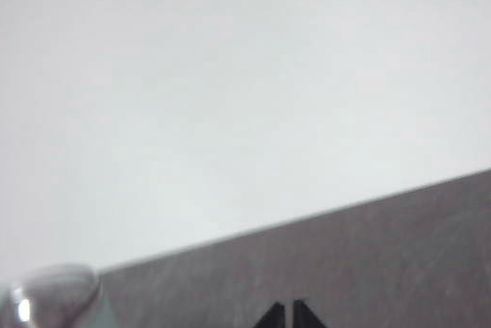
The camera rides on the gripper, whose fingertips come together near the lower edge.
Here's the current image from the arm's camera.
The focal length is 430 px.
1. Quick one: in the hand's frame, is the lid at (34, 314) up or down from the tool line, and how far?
down 0.111 m
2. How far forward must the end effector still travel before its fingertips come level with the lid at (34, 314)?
~0.163 m
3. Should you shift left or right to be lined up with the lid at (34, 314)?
left
